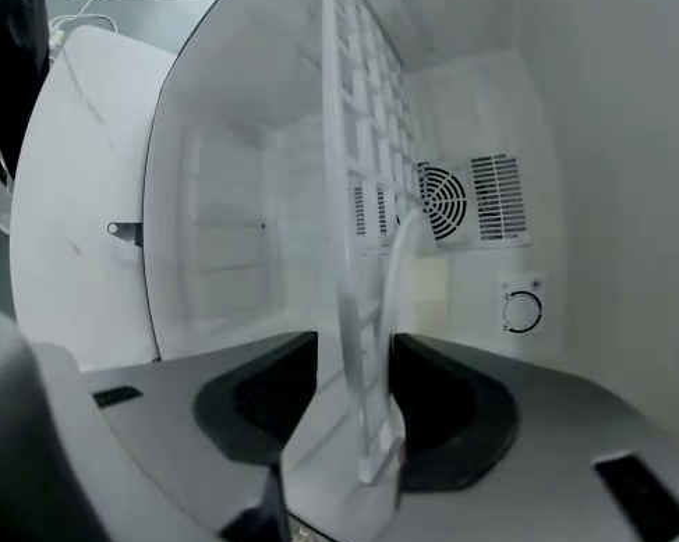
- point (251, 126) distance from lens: 28.1 centimeters.
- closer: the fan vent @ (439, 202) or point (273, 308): The fan vent @ (439, 202).
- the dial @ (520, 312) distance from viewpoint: 16.9 centimeters.
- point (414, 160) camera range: 18.4 centimeters.
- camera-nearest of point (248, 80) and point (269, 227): Point (248, 80).
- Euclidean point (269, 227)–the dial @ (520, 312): 35.6 centimeters.
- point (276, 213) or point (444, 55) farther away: Point (276, 213).
